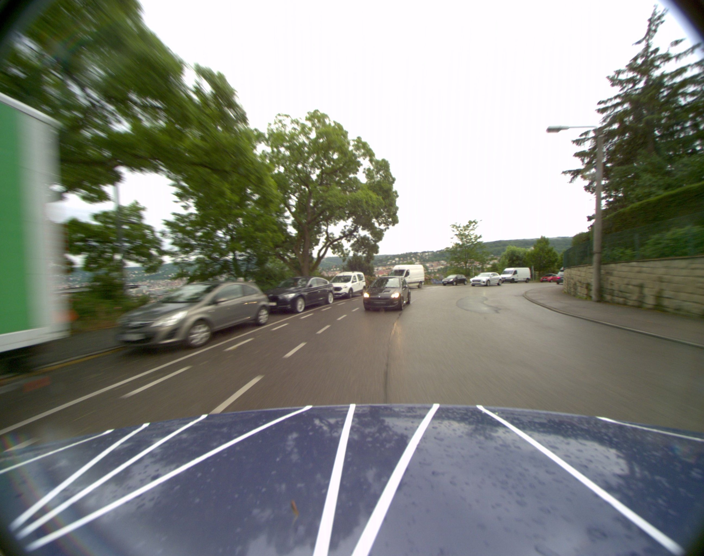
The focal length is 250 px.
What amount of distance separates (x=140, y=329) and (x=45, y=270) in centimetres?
253

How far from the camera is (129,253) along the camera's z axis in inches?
513

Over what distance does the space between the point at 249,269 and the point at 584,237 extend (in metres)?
20.4

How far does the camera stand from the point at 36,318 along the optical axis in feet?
8.71

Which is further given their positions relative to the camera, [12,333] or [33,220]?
[33,220]

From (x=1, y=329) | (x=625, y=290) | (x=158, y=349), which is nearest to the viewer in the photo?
(x=1, y=329)

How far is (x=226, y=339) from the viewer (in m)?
6.79

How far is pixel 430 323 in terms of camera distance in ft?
26.0

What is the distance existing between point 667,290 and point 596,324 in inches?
128

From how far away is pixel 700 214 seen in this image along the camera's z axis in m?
7.74

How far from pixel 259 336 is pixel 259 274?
1051 cm

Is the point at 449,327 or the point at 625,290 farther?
the point at 625,290

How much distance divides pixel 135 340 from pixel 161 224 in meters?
11.3

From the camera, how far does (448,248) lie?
144 feet

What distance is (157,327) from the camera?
4935 millimetres

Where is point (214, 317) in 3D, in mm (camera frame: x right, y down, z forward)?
(-3374, 899, 6023)

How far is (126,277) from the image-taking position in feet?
32.9

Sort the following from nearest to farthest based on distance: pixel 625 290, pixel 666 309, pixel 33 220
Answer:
1. pixel 33 220
2. pixel 666 309
3. pixel 625 290

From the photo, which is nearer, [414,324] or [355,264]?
[414,324]

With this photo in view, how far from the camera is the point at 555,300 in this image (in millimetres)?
12742

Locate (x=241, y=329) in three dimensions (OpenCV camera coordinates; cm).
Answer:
(-365, 159, 808)

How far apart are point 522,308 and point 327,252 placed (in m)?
16.2

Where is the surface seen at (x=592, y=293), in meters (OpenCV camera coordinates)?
(12.25, 0.64, 12.68)
